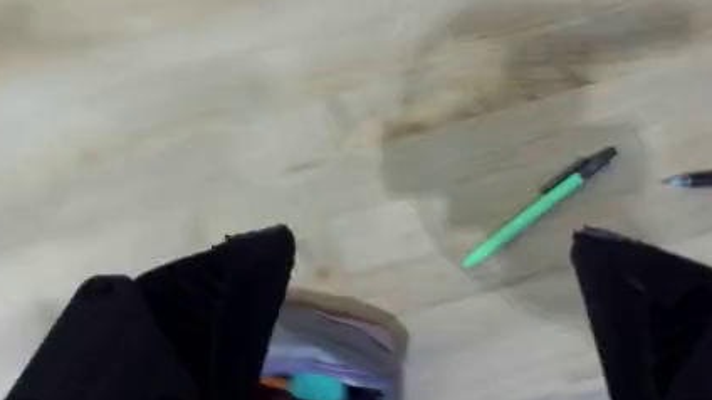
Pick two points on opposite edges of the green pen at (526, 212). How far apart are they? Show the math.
Real span ≈ 14.6 cm
Opposite edges: (462, 262), (613, 147)
Span in the image = sqrt((613 - 462)^2 + (262 - 147)^2) = 190 px
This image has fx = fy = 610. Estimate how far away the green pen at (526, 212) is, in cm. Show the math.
Distance from the camera = focal length * real span / span in the image = 610 * 14.6 / 190 = 46.9 cm
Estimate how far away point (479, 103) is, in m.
0.473
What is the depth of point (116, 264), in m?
0.505
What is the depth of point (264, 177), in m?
0.489
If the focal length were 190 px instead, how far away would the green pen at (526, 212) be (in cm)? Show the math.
Distance from the camera = focal length * real span / span in the image = 190 * 14.6 / 190 = 14.6 cm
